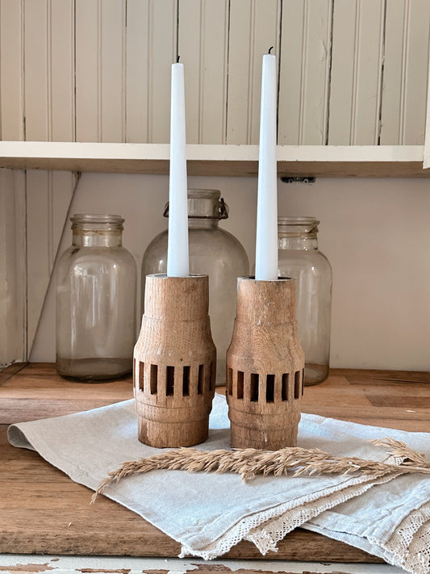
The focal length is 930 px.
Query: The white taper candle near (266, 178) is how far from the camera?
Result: 98.8cm
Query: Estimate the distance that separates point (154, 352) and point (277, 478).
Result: 18.8cm
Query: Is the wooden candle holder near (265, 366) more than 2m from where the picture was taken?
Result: no
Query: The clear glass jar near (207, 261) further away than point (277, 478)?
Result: yes
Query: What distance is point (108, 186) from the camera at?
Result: 148.7cm
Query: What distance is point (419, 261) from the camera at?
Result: 148.4cm
